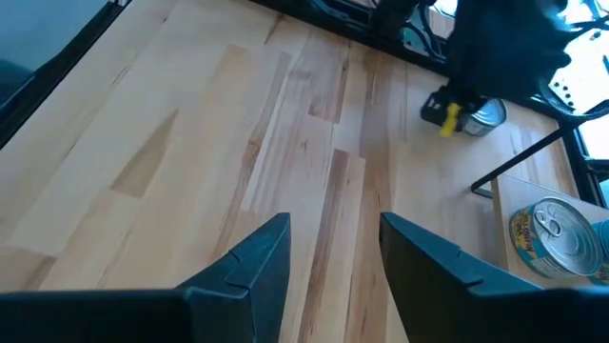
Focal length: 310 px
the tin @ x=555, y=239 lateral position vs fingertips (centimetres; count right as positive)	24.7
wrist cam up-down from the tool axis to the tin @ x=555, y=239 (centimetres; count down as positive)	12.4
